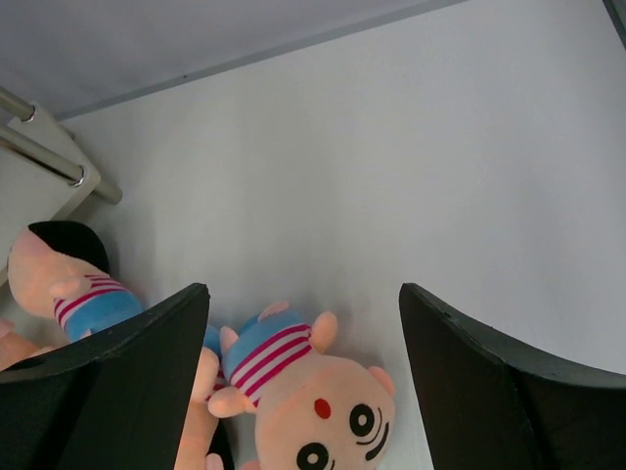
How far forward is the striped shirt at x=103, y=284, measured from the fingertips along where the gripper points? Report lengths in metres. Estimated 0.143 metres.
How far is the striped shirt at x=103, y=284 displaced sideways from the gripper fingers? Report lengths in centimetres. Roughly 21.9 centimetres left.
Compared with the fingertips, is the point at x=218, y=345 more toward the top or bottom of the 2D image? The point at x=218, y=345 is nearer the bottom of the 2D image than the fingertips.
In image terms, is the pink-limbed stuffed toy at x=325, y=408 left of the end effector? No
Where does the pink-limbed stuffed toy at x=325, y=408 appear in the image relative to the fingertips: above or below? In the image, the pink-limbed stuffed toy at x=325, y=408 is below the fingertips.
